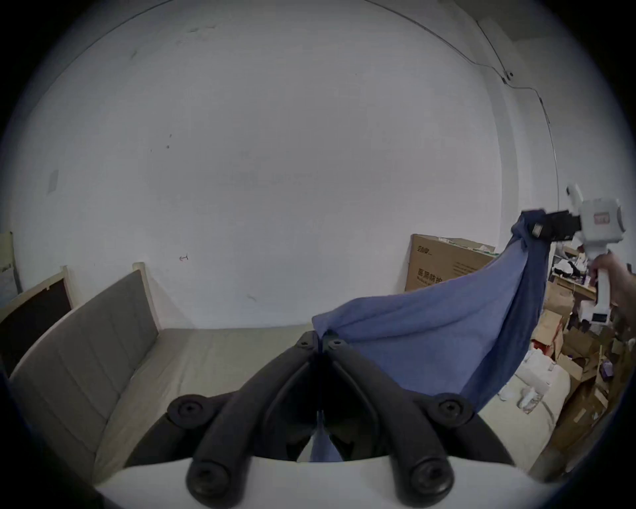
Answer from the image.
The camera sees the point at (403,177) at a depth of 0.958 m.
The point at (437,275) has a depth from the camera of 0.874 m.
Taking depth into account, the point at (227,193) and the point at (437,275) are 1.124 m apart.
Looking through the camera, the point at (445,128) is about 0.933 m away.
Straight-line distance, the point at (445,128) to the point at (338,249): 1.181 m.
